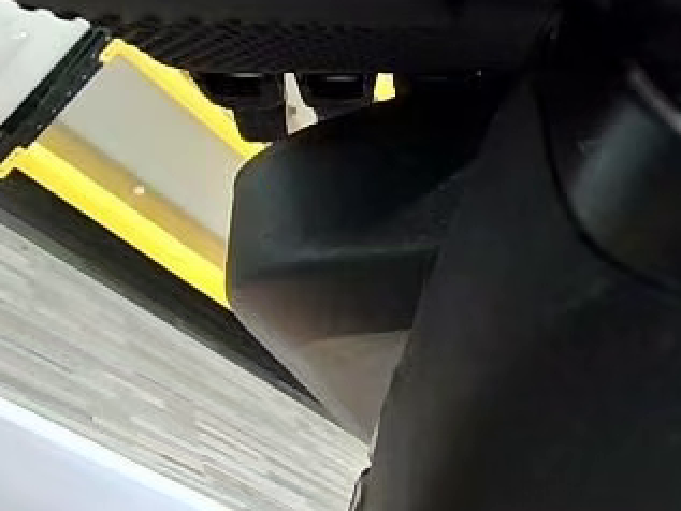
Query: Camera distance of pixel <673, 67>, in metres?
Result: About 0.074 metres.
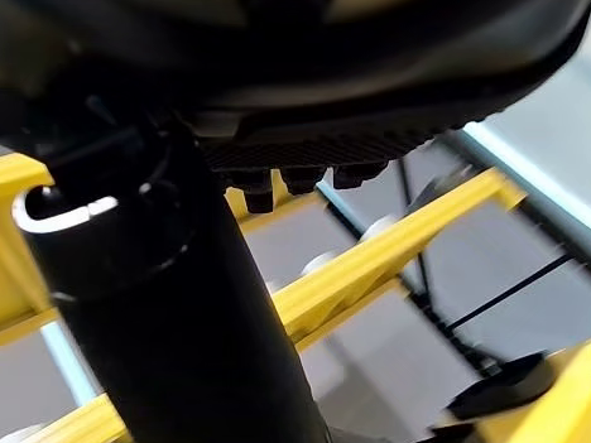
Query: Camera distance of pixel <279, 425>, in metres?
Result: About 0.079 metres.
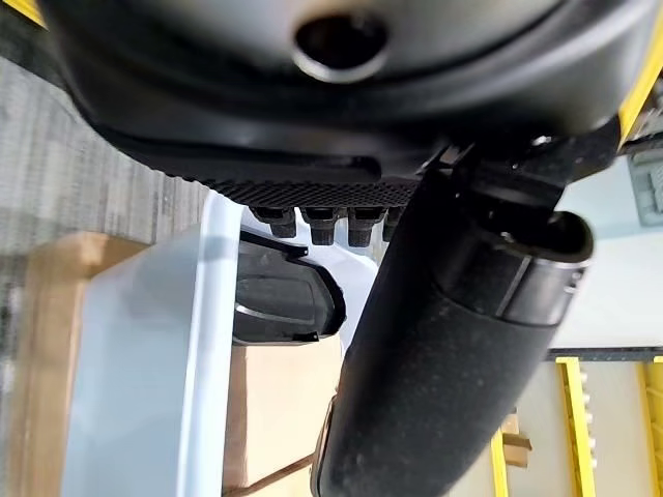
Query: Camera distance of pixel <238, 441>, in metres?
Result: About 0.358 metres.
